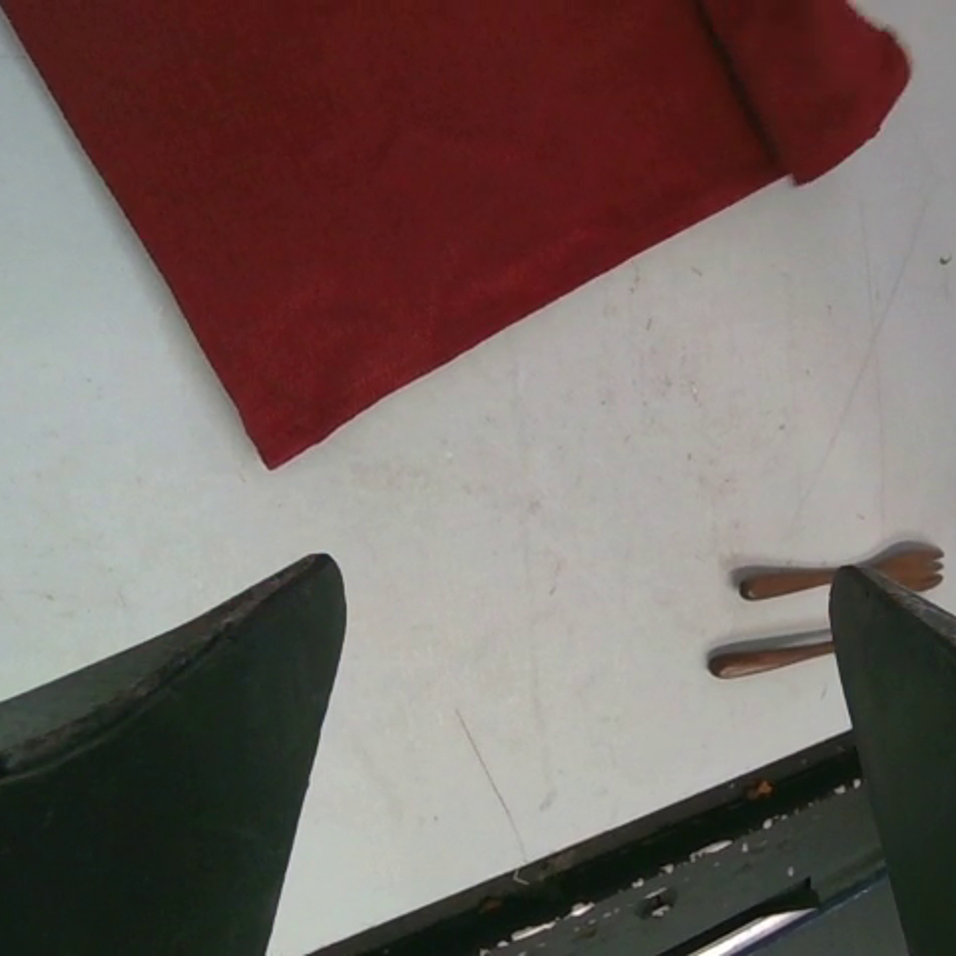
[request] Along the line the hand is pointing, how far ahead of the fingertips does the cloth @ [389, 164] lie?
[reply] 0.201 m ahead.
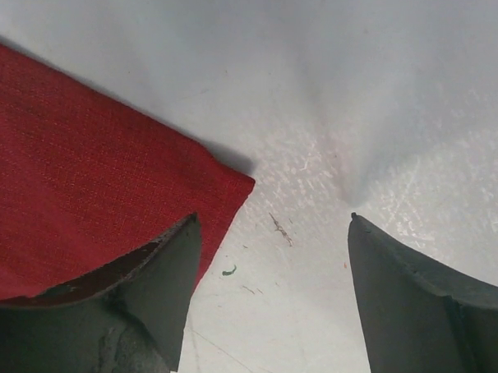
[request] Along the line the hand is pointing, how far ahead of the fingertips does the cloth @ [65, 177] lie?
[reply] 0.023 m ahead.
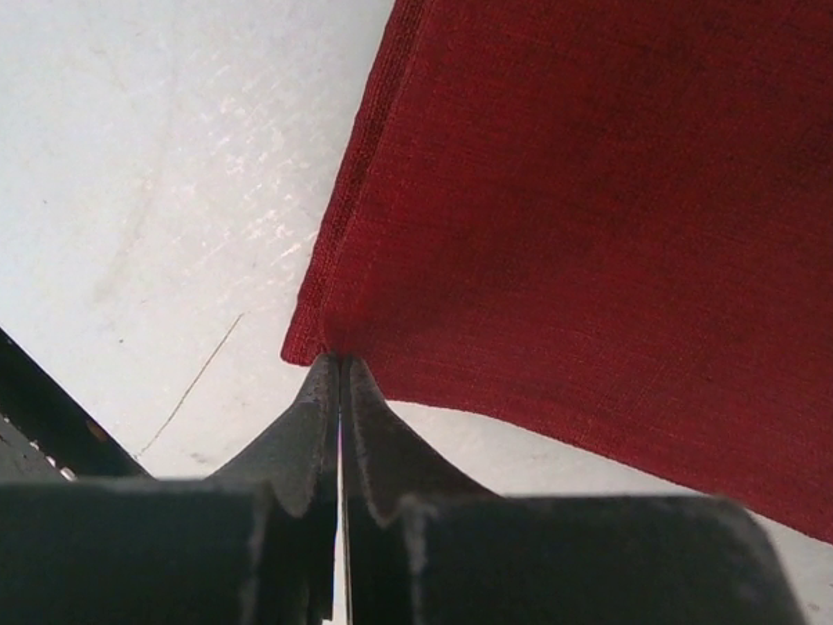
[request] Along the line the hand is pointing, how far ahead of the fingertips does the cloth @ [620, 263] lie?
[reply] 0.017 m ahead.
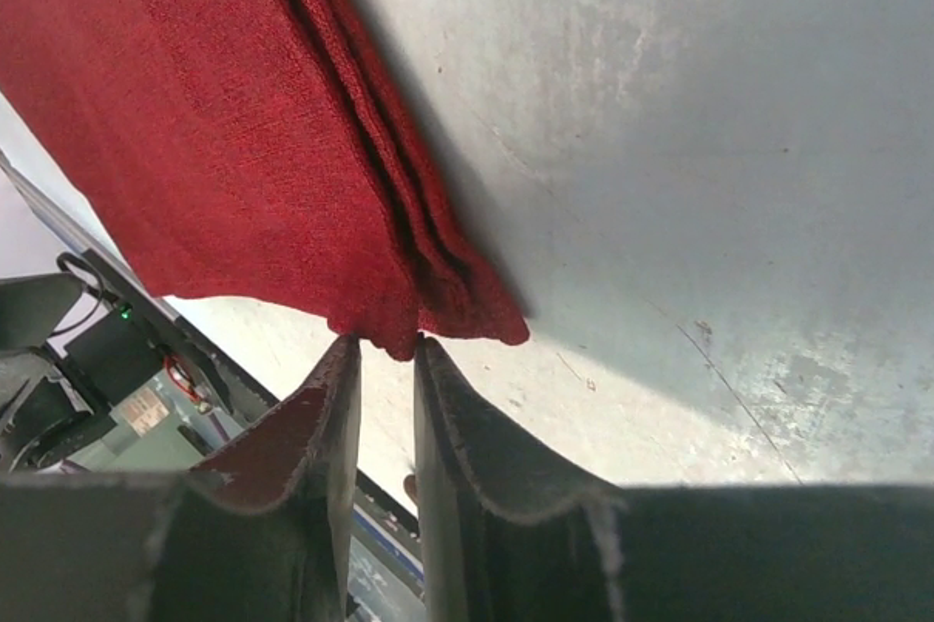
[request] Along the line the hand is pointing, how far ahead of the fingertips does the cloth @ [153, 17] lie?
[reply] 0.066 m ahead.
